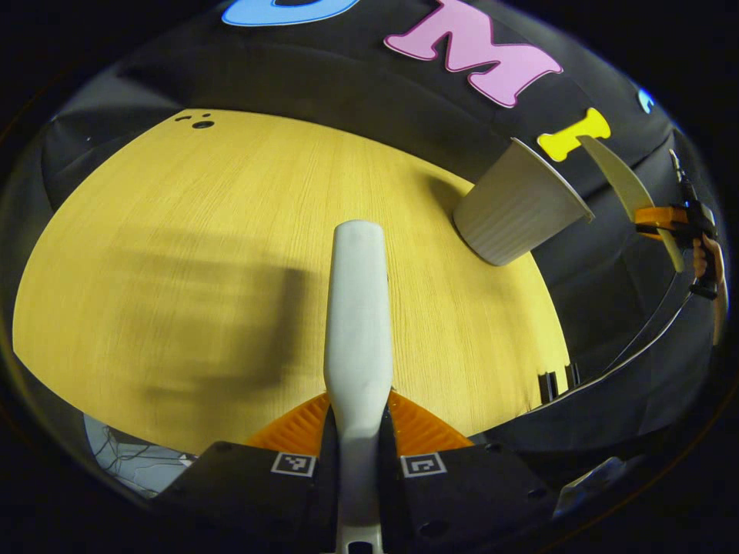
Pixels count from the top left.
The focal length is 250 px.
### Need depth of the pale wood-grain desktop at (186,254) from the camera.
about 0.22 m

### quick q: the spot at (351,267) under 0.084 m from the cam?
no

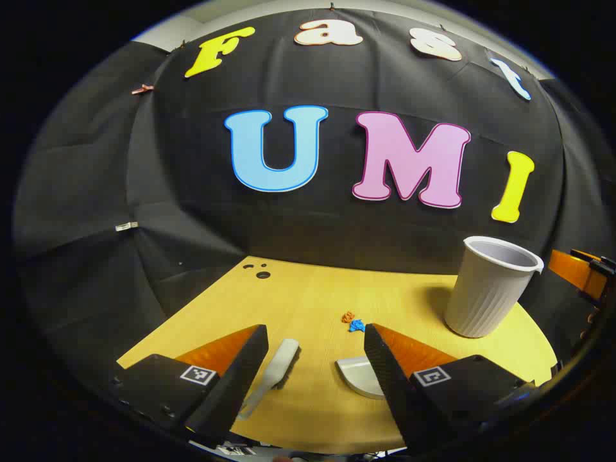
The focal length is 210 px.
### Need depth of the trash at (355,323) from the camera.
about 0.46 m

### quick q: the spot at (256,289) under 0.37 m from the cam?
no

